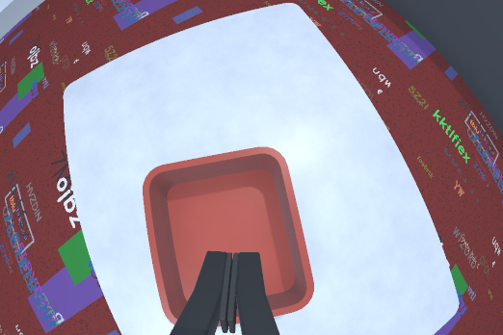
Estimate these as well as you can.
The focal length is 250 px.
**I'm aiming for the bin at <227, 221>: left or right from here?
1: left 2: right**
1

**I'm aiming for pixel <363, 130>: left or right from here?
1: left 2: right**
2

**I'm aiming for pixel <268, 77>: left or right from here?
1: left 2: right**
2

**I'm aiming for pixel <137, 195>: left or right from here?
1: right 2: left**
2

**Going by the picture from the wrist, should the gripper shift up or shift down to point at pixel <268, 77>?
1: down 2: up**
2

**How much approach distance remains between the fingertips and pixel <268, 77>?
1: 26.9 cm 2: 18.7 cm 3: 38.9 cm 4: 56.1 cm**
1

